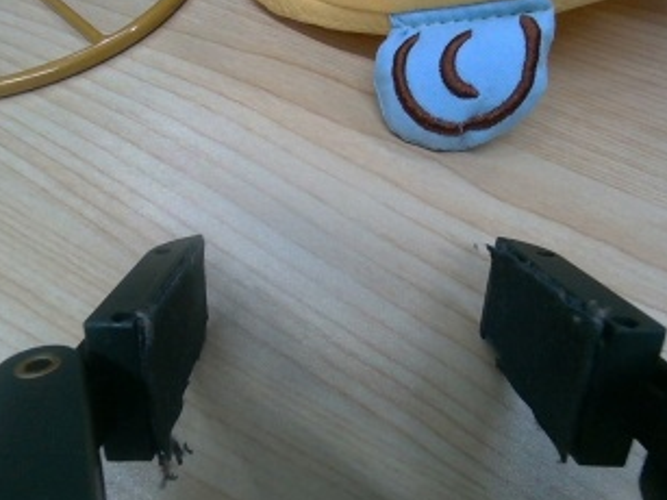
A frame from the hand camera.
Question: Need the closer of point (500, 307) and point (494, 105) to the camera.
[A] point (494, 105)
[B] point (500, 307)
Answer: B

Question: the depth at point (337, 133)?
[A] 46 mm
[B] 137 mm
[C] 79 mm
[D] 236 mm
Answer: B

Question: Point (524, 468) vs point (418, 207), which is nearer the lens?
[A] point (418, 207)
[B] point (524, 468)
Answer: B

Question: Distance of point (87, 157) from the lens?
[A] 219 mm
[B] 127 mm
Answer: B

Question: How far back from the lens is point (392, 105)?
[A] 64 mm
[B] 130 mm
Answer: B

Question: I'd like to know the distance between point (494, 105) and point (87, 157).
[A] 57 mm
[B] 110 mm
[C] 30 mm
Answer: B

